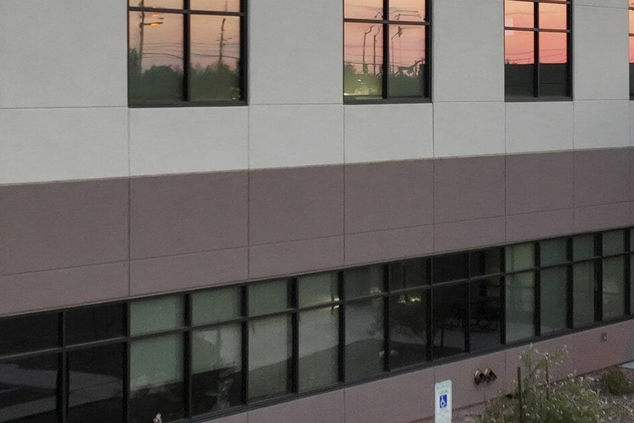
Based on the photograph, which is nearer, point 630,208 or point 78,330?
point 78,330

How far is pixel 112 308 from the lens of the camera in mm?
16337

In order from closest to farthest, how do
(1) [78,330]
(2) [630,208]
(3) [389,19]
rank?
(1) [78,330], (3) [389,19], (2) [630,208]

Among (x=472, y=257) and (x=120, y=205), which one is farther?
(x=472, y=257)

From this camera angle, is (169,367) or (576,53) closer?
(169,367)

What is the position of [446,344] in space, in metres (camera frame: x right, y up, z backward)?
(2.25, -2.30, -21.03)

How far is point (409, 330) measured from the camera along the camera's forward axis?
20330 mm

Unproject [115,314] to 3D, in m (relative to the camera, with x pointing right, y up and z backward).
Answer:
(-2.62, -1.34, -16.37)

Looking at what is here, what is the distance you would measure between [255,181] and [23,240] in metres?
3.76

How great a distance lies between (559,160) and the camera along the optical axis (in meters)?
23.0

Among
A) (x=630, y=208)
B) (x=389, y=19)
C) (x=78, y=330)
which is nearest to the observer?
(x=78, y=330)

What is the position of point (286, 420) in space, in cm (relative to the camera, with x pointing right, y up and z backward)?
(-43, -310, -1839)

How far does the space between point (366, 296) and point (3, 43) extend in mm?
7283

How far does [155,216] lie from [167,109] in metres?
1.47

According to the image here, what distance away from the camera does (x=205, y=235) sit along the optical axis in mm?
17259

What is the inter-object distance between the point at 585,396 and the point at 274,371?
4.61 m

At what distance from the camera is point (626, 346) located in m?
24.9

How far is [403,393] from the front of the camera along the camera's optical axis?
792 inches

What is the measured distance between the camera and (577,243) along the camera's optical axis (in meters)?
23.7

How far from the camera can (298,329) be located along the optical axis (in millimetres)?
18592

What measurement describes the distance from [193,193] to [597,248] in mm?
10218

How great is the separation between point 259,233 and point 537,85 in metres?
7.36

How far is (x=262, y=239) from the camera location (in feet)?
58.9
